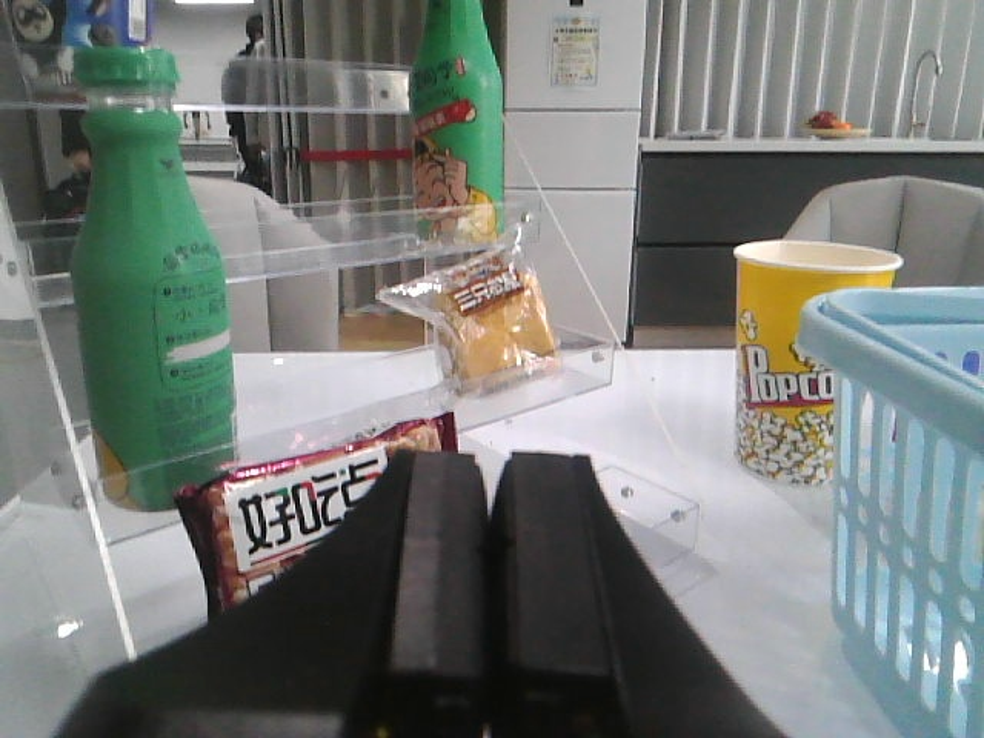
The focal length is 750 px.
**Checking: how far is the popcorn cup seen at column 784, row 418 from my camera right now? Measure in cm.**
58.6

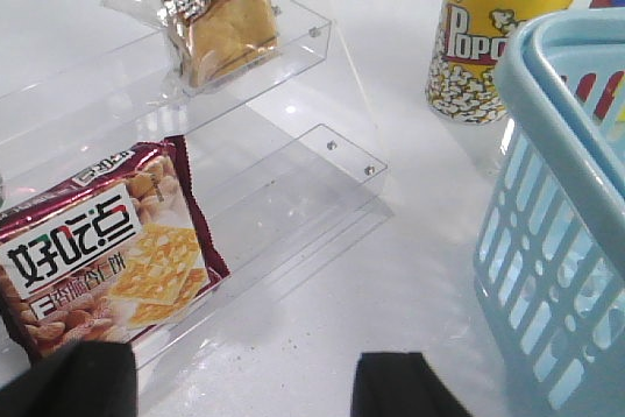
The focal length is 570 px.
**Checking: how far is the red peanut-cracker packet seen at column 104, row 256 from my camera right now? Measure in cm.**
33.6

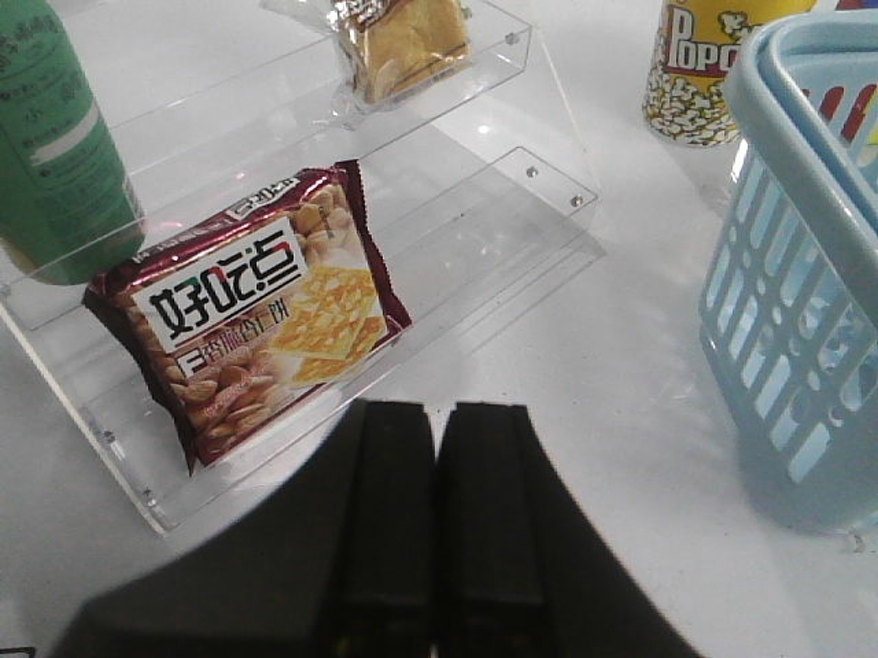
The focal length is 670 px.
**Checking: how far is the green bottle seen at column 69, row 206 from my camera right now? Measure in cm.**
29.8

